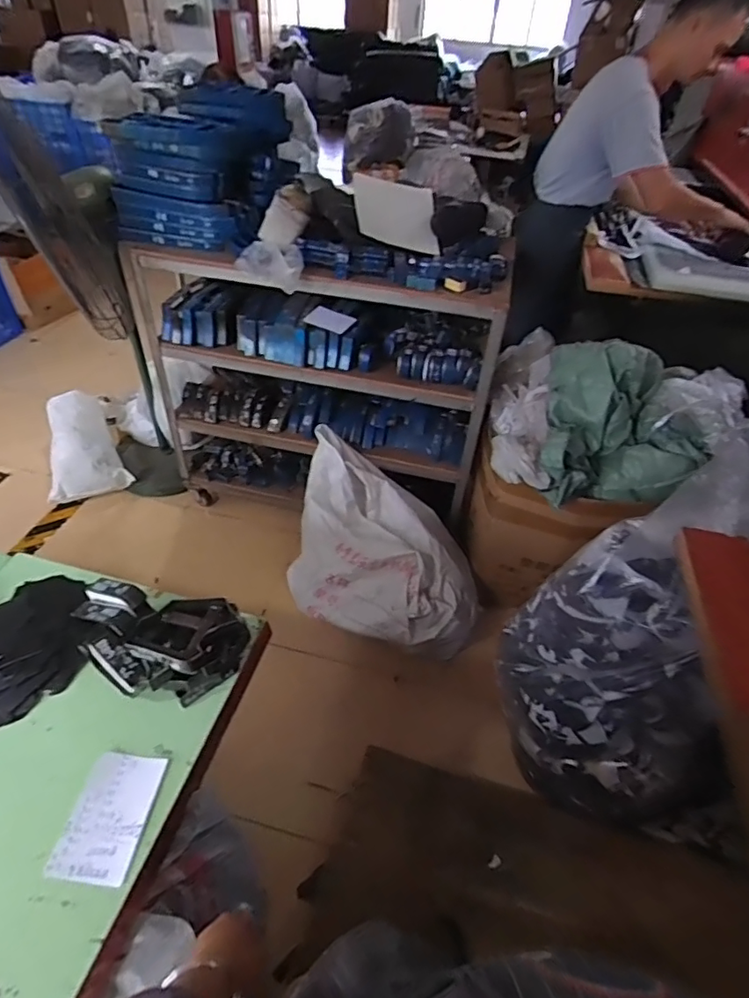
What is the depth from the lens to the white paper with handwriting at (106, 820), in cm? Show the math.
Edges: (131, 754), (81, 884)
Physical span across the line of sight ≈ 19.0 cm
Span in pixels = √((131 - 81)² + (884 - 754)²) = 139 px
Focal length ≈ 530 px
Distance = focal length × physical span / span in pixels = 530 × 19.0 / 139 = 72.4 cm
